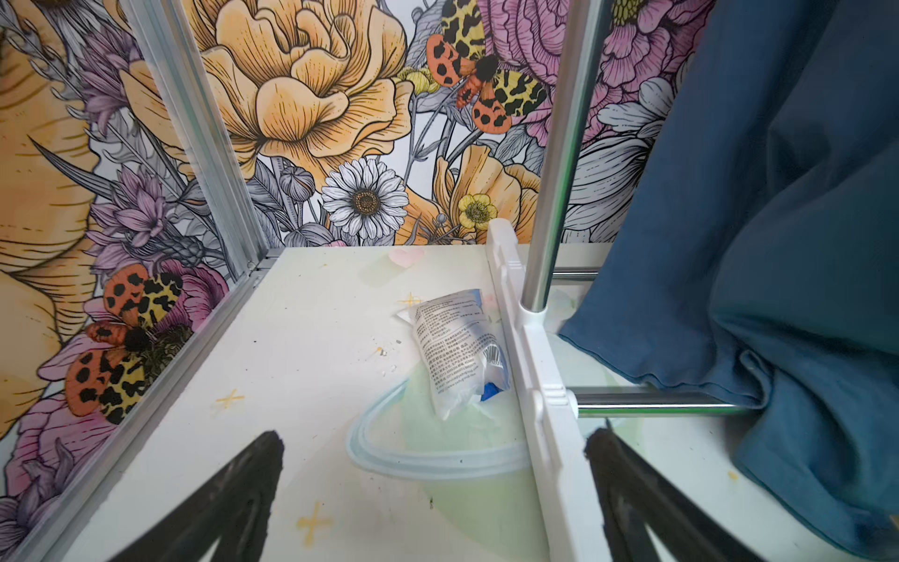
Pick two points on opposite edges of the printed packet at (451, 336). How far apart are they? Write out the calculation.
Actual size ≈ 10.1 cm
Opposite edges: (436, 298), (474, 395)
Apparent size = √((474 - 436)² + (395 - 298)²) = 104 px
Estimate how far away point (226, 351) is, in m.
0.33
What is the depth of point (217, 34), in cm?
35.8
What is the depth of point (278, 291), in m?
0.41
